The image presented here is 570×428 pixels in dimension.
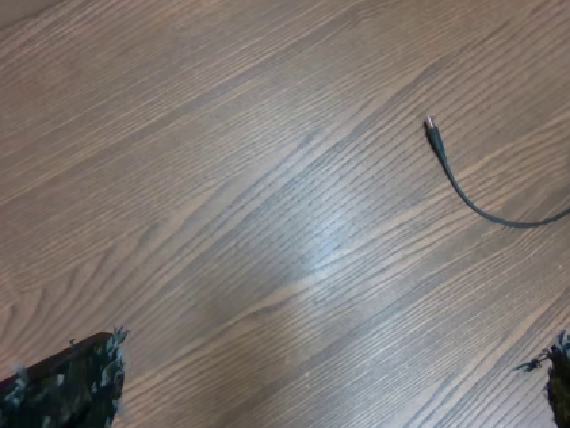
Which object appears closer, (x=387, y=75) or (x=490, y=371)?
(x=490, y=371)

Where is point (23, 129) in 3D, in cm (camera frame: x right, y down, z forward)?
(-25.8, -8.5, 47.0)

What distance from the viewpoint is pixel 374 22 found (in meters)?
0.478

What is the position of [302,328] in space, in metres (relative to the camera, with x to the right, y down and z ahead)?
(0.019, 0.112, 0.436)

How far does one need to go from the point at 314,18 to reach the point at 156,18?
0.555ft

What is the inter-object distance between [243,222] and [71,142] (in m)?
0.190

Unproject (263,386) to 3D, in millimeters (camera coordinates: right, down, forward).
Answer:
(-19, 165, 430)

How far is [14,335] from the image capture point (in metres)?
0.443

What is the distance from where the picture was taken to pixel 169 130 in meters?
0.467

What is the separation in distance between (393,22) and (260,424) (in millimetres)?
442

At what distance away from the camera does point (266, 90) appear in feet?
1.543

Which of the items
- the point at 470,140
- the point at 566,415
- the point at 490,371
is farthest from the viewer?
the point at 470,140

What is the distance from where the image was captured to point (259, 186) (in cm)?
45.6

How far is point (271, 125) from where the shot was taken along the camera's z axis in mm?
465

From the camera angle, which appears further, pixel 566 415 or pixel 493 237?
pixel 493 237

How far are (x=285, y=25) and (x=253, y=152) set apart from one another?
148mm

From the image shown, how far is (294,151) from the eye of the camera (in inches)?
18.14

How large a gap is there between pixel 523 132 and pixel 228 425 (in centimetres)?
43.1

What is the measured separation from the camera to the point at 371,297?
438 millimetres

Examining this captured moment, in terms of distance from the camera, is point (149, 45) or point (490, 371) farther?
point (149, 45)

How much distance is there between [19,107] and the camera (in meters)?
0.473

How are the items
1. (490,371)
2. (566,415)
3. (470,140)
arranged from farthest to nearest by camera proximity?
(470,140) > (490,371) > (566,415)

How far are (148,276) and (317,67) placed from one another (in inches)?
10.90
